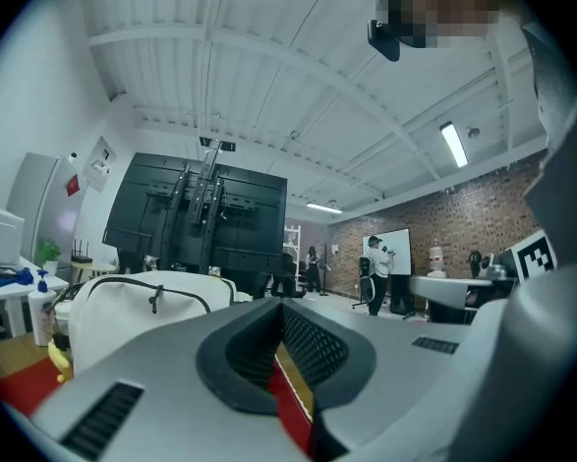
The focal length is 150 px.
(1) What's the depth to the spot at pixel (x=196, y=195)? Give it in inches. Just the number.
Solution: 29.6
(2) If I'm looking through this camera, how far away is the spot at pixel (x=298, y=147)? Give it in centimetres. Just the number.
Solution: 240.8
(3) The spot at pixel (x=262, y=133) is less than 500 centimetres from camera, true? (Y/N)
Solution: Y
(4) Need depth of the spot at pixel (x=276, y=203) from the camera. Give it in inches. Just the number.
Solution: 41.1
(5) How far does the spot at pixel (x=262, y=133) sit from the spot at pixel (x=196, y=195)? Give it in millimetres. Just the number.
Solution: 1912
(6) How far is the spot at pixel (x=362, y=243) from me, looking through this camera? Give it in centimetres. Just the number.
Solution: 422.9
